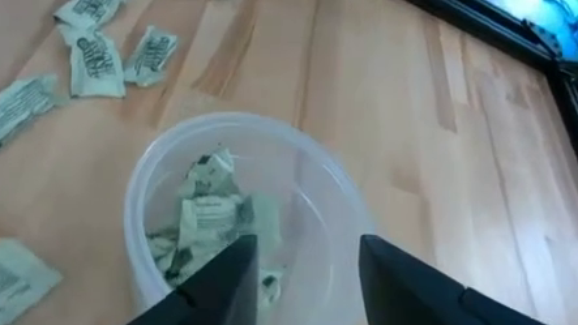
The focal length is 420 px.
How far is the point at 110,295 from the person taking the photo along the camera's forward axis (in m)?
0.21

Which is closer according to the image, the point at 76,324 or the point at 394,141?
the point at 76,324

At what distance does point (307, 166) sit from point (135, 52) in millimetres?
170

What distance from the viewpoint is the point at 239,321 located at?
77 millimetres

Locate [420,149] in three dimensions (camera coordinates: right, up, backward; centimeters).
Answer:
(11.7, 1.1, -38.4)

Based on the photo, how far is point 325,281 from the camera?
190 millimetres

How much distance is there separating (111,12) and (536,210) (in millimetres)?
408

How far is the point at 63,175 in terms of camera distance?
0.23 meters

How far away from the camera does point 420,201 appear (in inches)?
13.60

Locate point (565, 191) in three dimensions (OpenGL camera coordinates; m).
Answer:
(0.290, -0.030, -0.451)

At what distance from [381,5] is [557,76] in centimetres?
27.2

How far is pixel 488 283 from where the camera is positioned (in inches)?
12.84

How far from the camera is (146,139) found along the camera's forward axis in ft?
0.88

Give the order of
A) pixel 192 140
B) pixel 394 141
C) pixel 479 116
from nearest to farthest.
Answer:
1. pixel 192 140
2. pixel 394 141
3. pixel 479 116

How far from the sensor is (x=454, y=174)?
38.4cm

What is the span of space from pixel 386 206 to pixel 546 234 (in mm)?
179

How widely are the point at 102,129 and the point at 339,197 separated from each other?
0.15 metres

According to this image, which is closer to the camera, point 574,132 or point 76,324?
point 76,324

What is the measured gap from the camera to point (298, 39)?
397 mm

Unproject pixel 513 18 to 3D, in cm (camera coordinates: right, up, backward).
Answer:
(30.9, 19.7, -60.4)

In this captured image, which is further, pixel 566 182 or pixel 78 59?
pixel 566 182

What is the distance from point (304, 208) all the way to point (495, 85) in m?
0.40

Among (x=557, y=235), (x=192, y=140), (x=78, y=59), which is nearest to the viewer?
(x=192, y=140)
